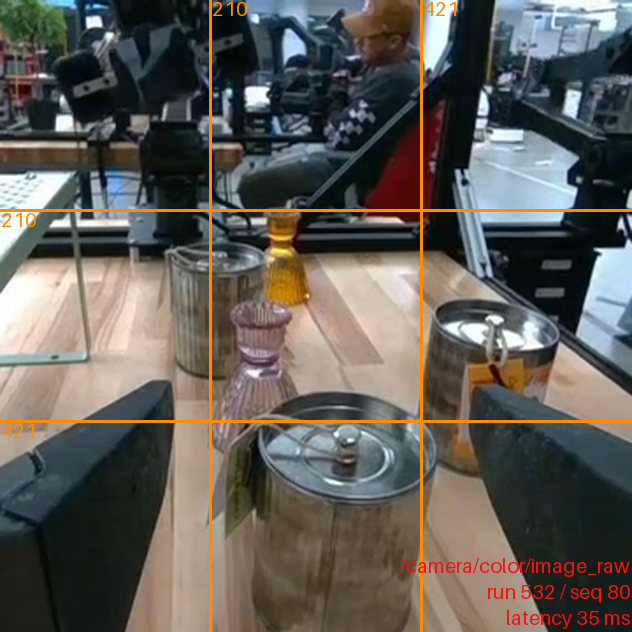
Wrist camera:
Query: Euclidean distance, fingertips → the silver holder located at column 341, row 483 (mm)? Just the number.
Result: 134
